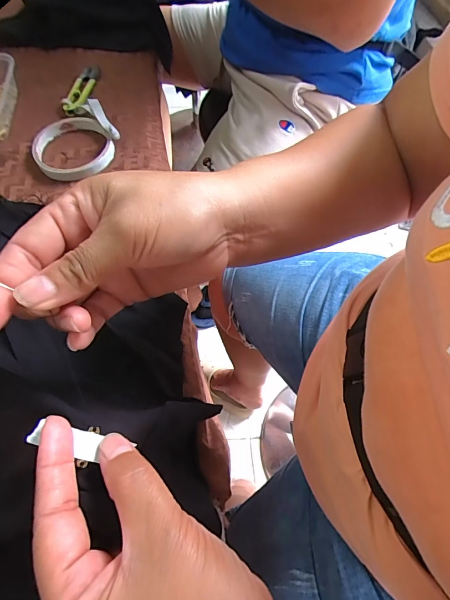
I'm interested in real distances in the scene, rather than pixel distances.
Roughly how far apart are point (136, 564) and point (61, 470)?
0.050 meters

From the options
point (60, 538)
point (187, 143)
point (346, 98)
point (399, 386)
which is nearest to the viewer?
point (60, 538)

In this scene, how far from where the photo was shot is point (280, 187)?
0.651 feet

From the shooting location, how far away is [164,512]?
0.460ft

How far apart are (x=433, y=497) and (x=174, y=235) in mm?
177

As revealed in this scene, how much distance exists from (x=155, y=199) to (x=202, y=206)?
23 mm

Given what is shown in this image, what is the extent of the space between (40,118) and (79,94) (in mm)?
58

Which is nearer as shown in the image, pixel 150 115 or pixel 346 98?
pixel 150 115

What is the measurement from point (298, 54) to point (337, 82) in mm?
74

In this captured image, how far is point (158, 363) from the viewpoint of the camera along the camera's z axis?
0.874 ft

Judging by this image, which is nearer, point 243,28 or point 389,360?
point 389,360

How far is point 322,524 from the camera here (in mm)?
341

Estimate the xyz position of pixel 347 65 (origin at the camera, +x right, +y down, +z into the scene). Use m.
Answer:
(0.184, -0.354, 0.534)

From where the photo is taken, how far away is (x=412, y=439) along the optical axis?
0.609ft

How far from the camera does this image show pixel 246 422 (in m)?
0.916

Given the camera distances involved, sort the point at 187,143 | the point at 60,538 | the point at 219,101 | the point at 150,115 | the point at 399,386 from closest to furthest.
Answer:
the point at 60,538, the point at 399,386, the point at 150,115, the point at 219,101, the point at 187,143

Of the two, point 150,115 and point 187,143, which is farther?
point 187,143

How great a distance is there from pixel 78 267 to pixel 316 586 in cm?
35.8

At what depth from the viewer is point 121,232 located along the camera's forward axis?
0.157 m

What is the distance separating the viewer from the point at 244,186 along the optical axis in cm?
19.0

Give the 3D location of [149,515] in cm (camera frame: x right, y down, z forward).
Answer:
(-2.9, 8.4, 13.8)

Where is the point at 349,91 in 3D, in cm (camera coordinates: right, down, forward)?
(19.7, -32.9, 56.0)

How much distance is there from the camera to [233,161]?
58.0 centimetres
